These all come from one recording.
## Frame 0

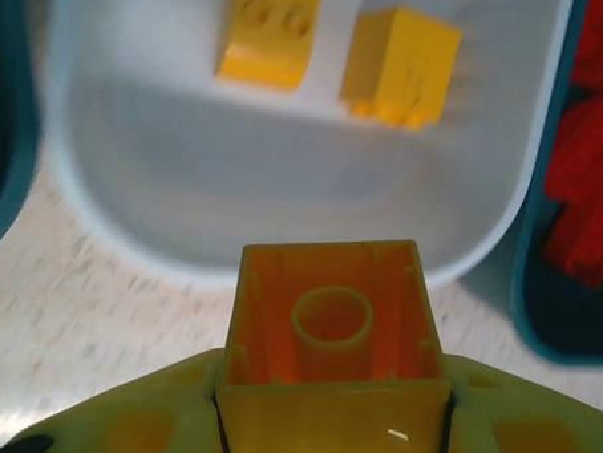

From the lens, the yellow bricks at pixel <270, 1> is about 18 cm away.
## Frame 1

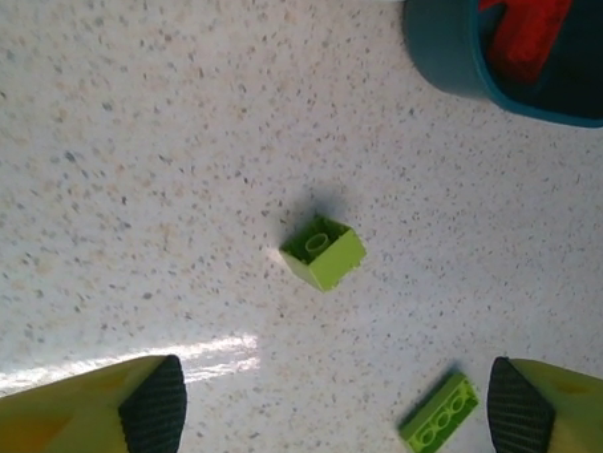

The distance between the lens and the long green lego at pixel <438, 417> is 36 cm.
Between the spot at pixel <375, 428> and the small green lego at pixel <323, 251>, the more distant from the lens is the spot at pixel <375, 428>.
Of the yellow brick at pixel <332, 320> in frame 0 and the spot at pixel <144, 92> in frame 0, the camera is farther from the spot at pixel <144, 92> in frame 0.
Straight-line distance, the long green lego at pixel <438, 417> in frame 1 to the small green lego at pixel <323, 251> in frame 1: 18 cm.
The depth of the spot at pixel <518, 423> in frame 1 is 8 cm.
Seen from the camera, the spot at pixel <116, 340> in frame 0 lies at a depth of 21 cm.
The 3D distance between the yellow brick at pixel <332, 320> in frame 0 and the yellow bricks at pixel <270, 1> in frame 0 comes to 13 cm.
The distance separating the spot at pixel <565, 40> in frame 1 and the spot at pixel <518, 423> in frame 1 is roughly 35 cm.
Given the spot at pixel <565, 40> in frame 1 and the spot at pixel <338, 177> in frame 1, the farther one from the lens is the spot at pixel <565, 40> in frame 1.
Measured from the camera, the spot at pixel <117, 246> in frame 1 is 24 cm away.
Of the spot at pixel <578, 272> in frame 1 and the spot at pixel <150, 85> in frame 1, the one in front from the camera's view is the spot at pixel <150, 85> in frame 1.
